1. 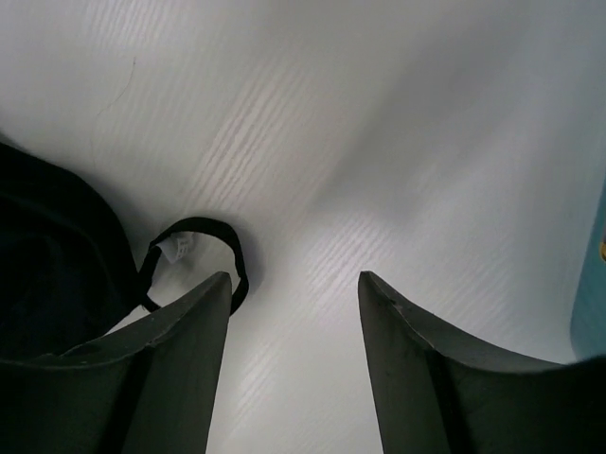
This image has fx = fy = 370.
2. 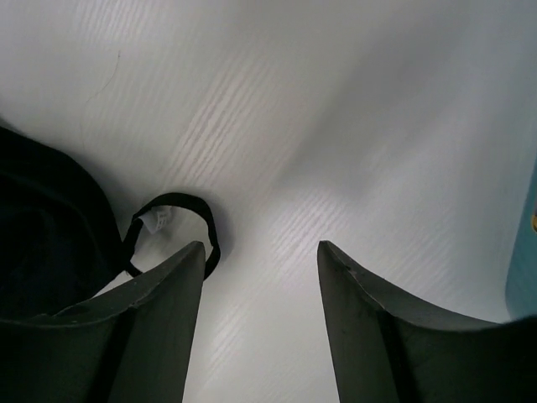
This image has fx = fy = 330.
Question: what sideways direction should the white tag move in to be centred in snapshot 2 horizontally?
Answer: Right

